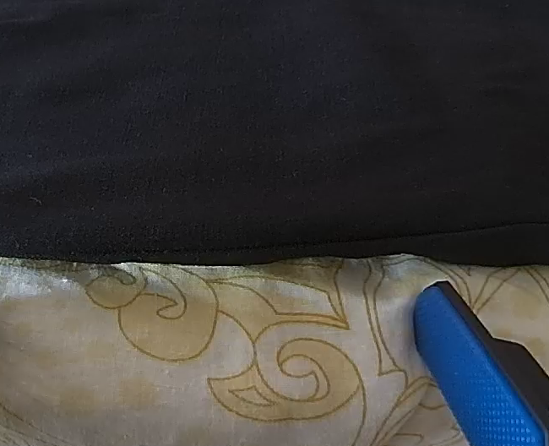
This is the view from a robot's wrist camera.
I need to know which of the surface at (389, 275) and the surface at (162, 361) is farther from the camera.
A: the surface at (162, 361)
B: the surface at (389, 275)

B

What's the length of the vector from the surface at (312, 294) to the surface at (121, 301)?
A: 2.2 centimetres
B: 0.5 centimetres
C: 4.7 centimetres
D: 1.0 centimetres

C

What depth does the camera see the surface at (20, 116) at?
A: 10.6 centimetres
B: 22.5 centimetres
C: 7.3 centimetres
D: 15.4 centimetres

D

